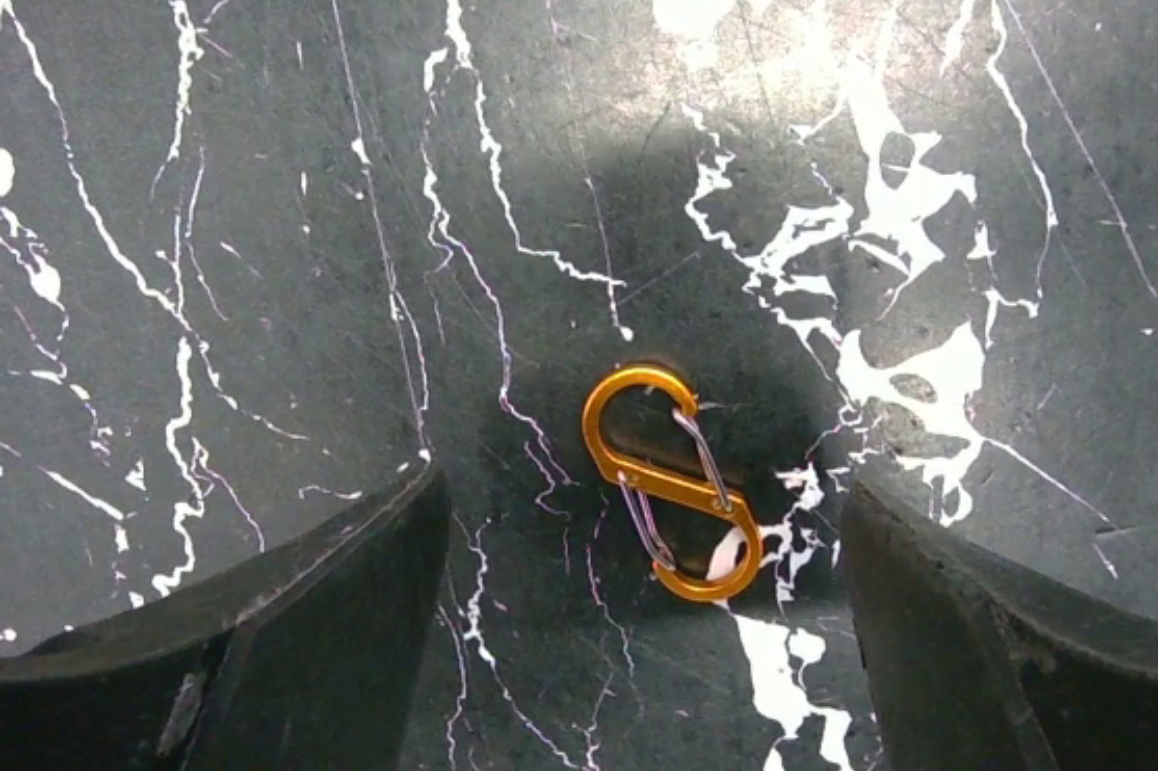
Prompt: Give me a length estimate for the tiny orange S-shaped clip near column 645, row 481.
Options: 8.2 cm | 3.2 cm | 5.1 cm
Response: 5.1 cm

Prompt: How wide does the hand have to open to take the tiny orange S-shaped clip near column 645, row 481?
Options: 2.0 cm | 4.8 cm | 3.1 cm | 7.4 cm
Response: 2.0 cm

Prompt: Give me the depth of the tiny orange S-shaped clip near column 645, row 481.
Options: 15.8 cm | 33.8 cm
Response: 15.8 cm

